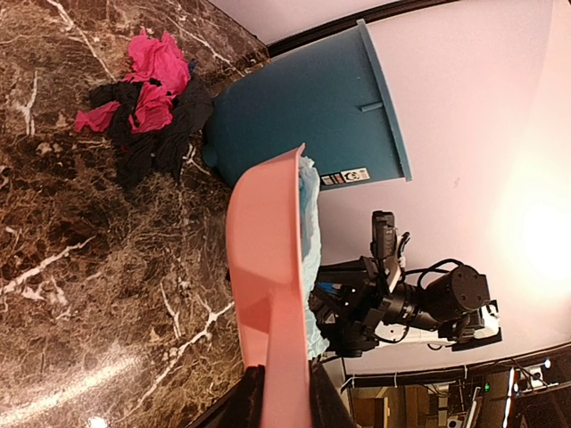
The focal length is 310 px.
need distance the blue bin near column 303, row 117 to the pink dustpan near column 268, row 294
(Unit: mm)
Around 269 millimeters.
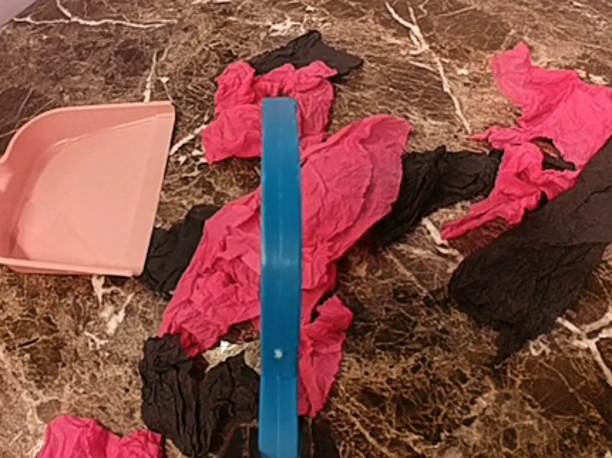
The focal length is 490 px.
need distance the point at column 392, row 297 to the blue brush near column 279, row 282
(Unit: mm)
Around 169 millimeters.
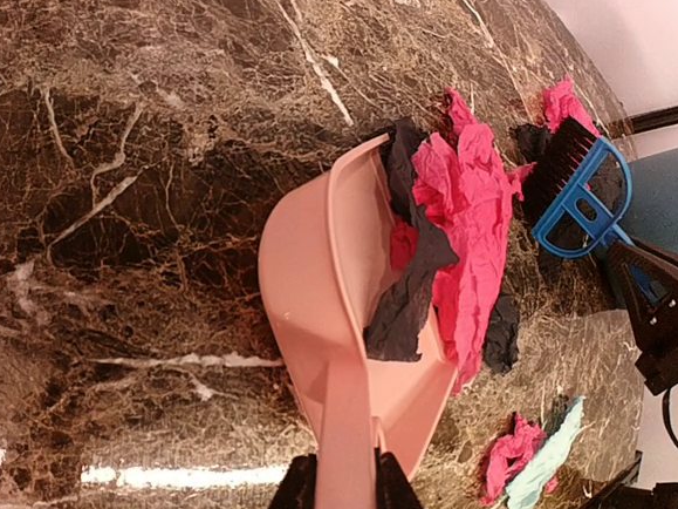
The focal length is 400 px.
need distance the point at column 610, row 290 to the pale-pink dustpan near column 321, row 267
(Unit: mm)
Around 498 millimeters.
